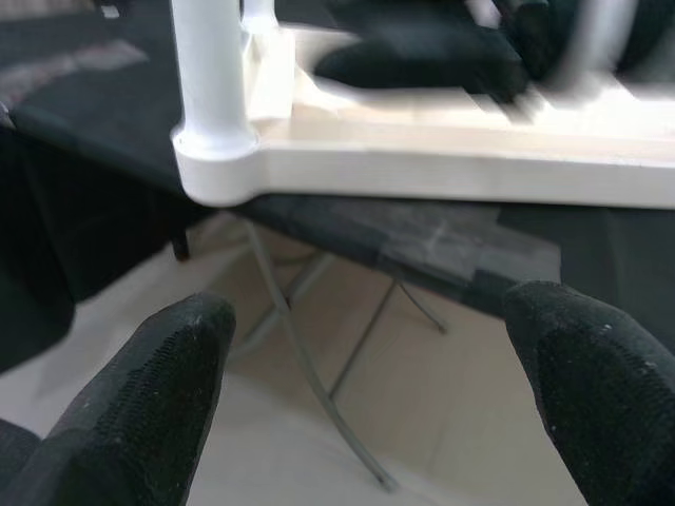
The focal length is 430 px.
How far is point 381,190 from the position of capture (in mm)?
314

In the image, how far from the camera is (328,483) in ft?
2.62

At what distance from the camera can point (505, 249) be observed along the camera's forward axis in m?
0.29

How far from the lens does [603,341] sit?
70mm

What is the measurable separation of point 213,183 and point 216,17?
4.29 inches

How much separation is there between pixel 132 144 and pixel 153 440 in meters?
0.38

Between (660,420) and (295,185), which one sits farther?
(295,185)

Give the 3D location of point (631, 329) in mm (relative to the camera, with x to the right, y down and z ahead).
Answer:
(48, 13, 70)

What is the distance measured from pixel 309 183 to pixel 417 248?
0.308 ft

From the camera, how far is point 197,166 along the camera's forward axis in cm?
29.4

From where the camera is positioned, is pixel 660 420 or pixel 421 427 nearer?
pixel 660 420

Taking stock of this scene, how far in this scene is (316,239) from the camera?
31.2 cm

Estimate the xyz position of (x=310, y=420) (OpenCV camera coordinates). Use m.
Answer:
(-0.062, 0.341, 0.862)

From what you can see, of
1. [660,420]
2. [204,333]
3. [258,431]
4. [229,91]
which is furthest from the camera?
[258,431]

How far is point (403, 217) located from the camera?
0.31 m

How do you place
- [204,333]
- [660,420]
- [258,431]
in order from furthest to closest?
[258,431] > [204,333] > [660,420]

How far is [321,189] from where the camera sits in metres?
0.32

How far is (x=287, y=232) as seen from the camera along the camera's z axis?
323 millimetres

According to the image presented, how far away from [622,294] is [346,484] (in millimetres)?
696

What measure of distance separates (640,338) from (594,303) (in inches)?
0.49

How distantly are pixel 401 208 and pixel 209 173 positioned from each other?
5.49 inches

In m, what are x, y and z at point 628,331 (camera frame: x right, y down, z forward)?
(0.047, 0.013, 0.070)
